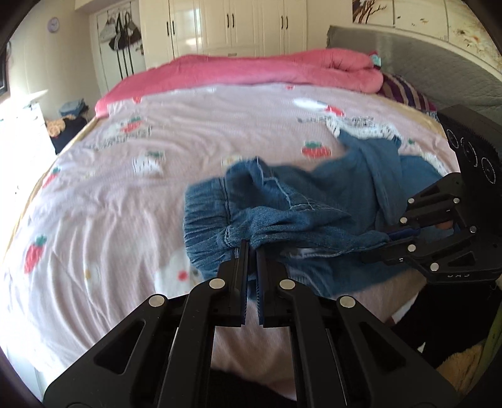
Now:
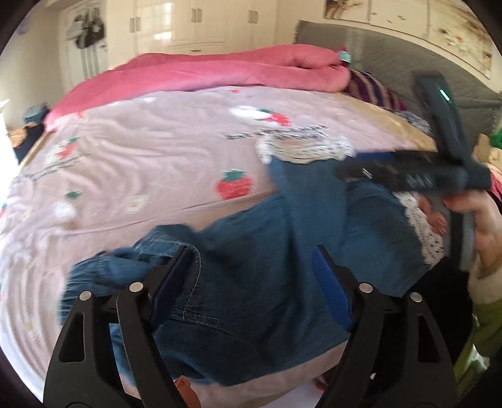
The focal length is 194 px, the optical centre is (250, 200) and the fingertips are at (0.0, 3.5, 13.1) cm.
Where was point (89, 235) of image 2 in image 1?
[182, 183]
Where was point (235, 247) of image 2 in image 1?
[339, 179]
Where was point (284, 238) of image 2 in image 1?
[368, 176]
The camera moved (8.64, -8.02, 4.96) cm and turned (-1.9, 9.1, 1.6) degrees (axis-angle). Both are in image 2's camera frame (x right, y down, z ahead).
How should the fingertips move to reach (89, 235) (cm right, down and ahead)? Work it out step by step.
Match in image 1: (182, 183)
Lens distortion: too large to triangulate
Depth by eye ~ 19.5 cm
Right of the camera ~ -22.4 cm
Down from the camera ~ 4.9 cm
From the fingertips = (right, down, depth) - fingertips = (-22.4, 4.9, 19.5) - (0.0, 3.5, 13.1) = (-22.4, 1.4, 6.4) cm
Between the fingers? no
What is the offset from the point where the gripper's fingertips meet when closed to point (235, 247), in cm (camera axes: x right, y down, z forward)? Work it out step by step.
Match in image 1: (339, 179)
Lens distortion: small
Corrected for the turn = (339, 179) rotated by (1.9, -9.1, -1.6) degrees = (304, 172)
Shift in y = 172 - 247 = -75 px
Pixels from centre = 172 - 200 = -28 px
Depth = (focal length * move down - pixels from centre * move ahead) / shift = (194 * (-8.02) - (-28) * 4.96) / (-75) = (-1555.88 - (-138.88)) / (-75) = -1417 / (-75) = 18.9 cm
Right of the camera = (x - centre x) * depth / focal length = (235 - 250) * 18.9 / 194 = -1.5 cm
Down from the camera = (y - centre y) * depth / focal length = (247 - 200) * 18.9 / 194 = 4.6 cm
From the fingertips = (right, down, depth) - fingertips = (-1.5, 4.6, 18.9) - (0.0, 3.5, 13.1) = (-1.5, 1.1, 5.8) cm
Between the fingers? no
